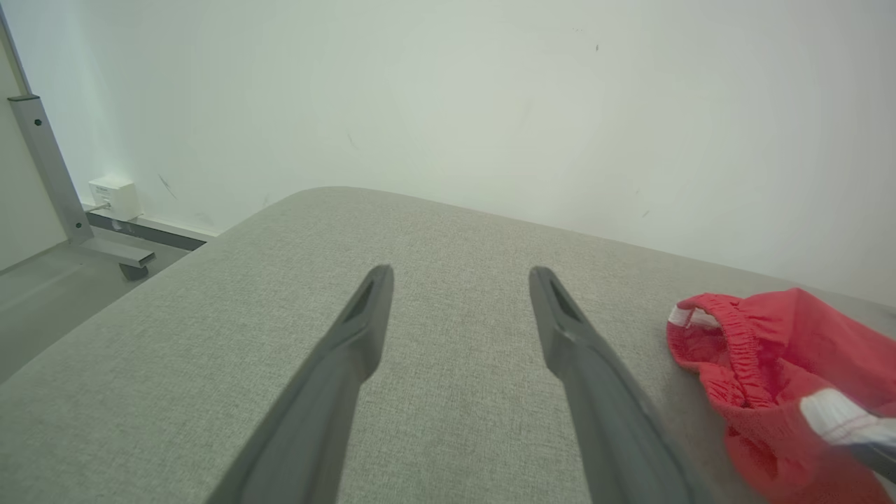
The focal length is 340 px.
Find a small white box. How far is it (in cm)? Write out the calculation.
Position in the image: (113, 191)
Edge pixels: (96, 204), (135, 193)
Apparent size = sqrt((135 - 96)^2 + (204 - 193)^2) = 41 px
Physical size ≈ 9.4 cm
Depth = focal length * physical size / apparent size = 340 * 9.4 / 41 = 78.0 cm
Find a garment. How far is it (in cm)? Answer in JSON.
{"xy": [794, 366], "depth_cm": 20.7}
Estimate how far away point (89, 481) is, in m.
0.157
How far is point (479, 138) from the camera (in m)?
0.618
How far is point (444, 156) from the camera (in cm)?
64.3
